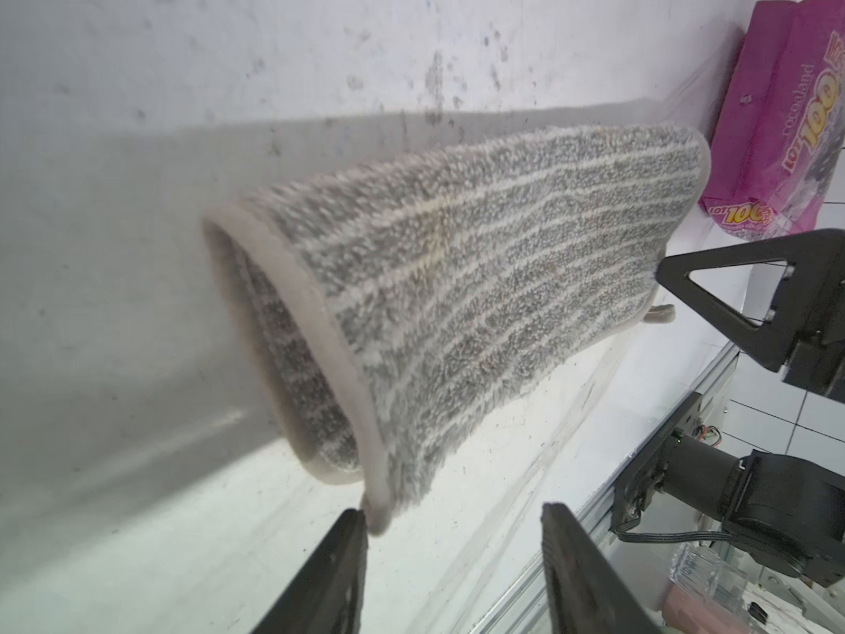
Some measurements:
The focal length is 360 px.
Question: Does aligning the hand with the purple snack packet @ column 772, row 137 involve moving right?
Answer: yes

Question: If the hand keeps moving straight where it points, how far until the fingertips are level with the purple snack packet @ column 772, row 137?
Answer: 20.7cm

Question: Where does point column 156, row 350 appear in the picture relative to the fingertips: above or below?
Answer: above

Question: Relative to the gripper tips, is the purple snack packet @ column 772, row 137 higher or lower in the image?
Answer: higher

